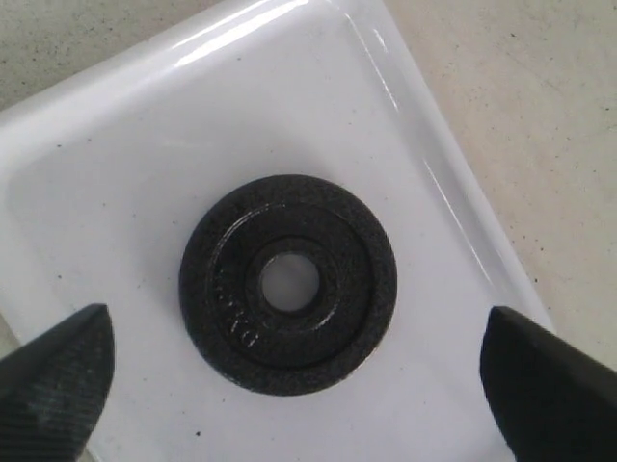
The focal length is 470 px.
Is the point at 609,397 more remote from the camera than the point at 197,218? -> nope
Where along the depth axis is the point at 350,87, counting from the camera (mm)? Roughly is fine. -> 213
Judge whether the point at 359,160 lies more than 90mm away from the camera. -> yep
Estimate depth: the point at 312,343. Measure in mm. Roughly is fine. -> 199
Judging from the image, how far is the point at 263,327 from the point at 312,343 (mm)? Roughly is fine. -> 22
